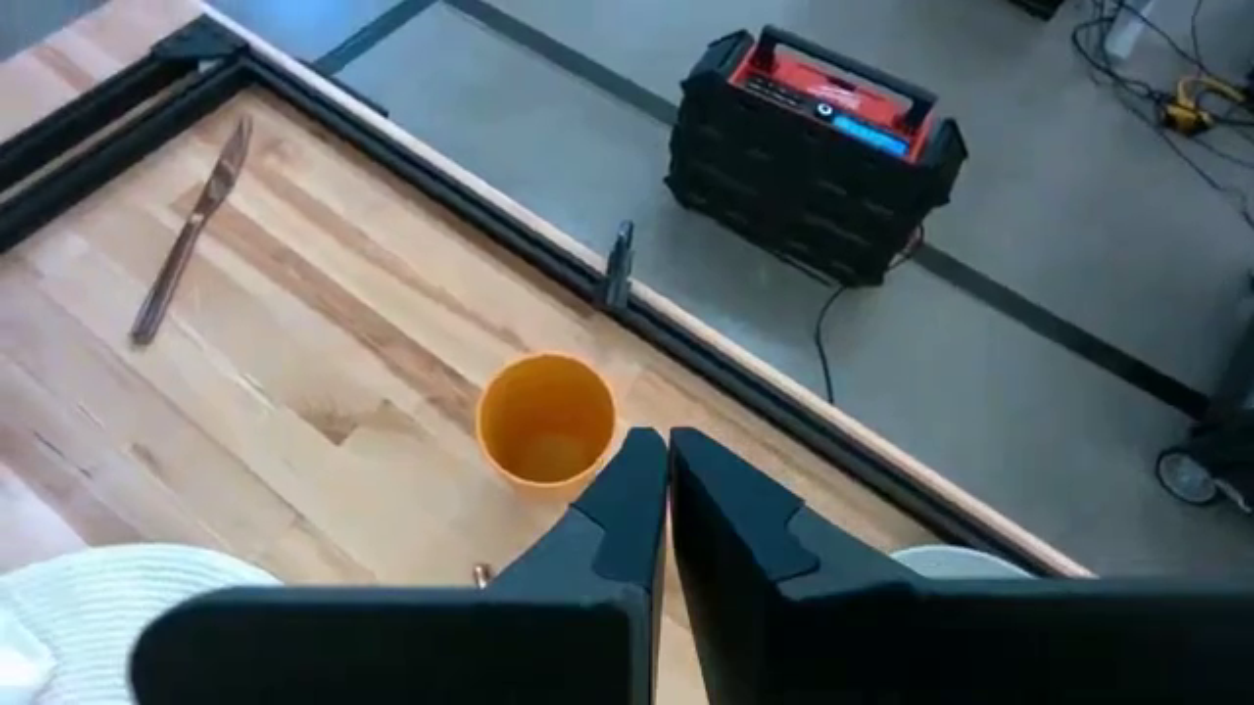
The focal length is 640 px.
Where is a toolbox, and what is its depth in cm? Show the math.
Location: (816, 155)
Edge pixels: (683, 101), (931, 208)
Apparent span = sqrt((931 - 683)^2 + (208 - 101)^2) = 270 px
Actual span ≈ 51.5 cm
Distance = focal length * actual span / apparent span = 640 * 51.5 / 270 = 122.1 cm
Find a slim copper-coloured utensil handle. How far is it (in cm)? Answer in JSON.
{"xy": [228, 165], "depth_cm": 54.3}
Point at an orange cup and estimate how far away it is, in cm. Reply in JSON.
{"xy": [545, 414], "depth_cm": 40.7}
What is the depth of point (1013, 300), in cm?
146.9
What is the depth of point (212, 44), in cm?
57.7
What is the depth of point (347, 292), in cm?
49.7
